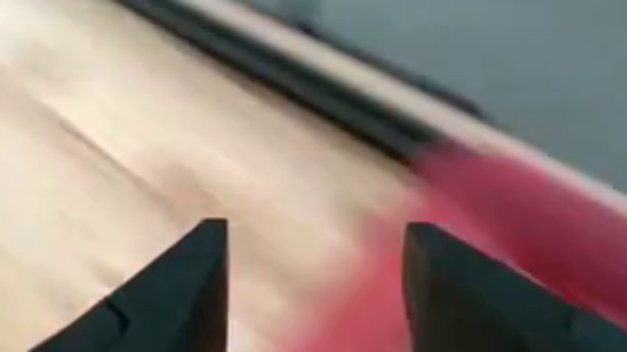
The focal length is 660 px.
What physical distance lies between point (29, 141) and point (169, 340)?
38.5 cm

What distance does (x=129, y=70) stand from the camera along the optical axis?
42.6 cm

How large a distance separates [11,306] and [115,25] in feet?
0.681

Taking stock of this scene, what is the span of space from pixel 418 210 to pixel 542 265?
5.8cm

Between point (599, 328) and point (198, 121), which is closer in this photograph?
point (599, 328)

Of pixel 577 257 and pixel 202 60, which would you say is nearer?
pixel 577 257

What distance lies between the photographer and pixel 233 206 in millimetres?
356

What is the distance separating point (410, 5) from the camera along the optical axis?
4.932 ft

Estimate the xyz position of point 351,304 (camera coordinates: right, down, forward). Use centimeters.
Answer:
(1.7, 5.9, 31.5)

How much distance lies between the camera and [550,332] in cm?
7.2

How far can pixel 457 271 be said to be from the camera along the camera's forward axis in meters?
0.088

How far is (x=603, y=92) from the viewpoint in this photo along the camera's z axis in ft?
4.249

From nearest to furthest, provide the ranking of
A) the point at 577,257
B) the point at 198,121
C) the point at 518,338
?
the point at 518,338 < the point at 577,257 < the point at 198,121

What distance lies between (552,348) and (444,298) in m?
0.022

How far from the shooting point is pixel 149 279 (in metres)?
0.081

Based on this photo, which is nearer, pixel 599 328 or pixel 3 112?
pixel 599 328

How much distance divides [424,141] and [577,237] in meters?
0.095

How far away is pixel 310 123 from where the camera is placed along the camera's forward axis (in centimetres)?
37.5

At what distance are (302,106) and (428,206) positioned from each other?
11.6cm

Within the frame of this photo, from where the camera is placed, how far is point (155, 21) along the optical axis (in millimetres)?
443

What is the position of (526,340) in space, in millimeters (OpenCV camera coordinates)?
(21, 17, 70)

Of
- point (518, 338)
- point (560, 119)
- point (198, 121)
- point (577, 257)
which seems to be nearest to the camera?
point (518, 338)

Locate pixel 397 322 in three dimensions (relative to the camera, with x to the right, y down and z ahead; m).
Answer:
(0.037, 0.065, 0.305)
